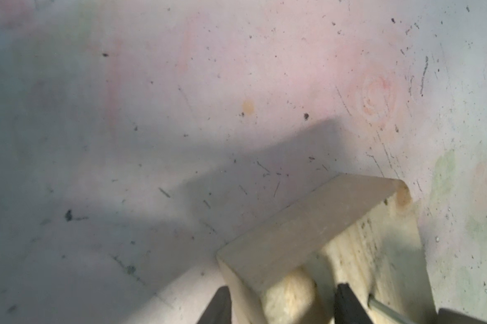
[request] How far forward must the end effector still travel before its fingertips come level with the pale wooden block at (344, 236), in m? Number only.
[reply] 0.009
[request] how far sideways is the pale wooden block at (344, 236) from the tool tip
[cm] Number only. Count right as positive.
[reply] +2.2
